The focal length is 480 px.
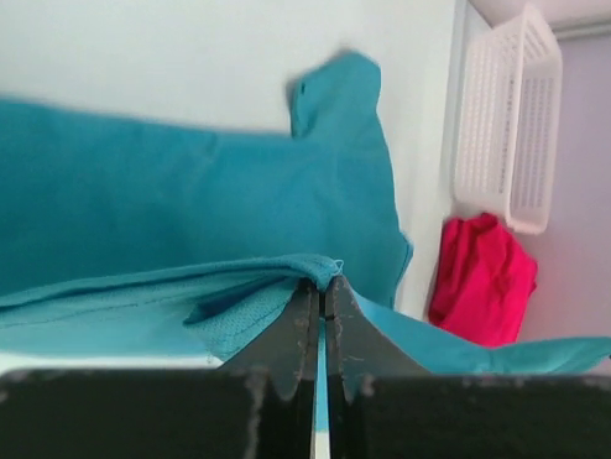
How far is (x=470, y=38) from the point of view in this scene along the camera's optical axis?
81.0 centimetres

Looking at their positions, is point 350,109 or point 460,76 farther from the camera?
point 460,76

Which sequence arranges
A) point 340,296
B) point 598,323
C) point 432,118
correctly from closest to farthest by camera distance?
1. point 340,296
2. point 432,118
3. point 598,323

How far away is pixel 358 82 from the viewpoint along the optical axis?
1.821 ft

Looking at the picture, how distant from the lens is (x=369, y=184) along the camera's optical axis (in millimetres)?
592

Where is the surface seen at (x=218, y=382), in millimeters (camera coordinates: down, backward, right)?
(11, -35, -6)

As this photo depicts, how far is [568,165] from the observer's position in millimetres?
892

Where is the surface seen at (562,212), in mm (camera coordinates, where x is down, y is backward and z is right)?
(-33, -892, 488)

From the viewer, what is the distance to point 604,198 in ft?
2.790

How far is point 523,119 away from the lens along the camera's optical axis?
92.8 centimetres

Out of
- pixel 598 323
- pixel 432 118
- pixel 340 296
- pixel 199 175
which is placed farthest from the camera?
pixel 598 323

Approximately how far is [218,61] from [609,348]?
1.462ft

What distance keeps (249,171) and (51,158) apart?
174mm

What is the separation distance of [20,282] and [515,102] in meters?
0.682

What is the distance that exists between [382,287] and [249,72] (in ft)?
1.066

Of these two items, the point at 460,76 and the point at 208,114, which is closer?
the point at 208,114

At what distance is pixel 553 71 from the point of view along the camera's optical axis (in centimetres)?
90.0

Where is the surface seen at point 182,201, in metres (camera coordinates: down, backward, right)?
(-0.022, -0.378, -0.095)

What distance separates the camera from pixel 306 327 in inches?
3.94

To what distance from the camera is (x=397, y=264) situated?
25.27 inches

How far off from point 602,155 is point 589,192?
7.1cm

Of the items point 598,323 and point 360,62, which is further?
point 598,323

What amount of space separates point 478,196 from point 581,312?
322 millimetres
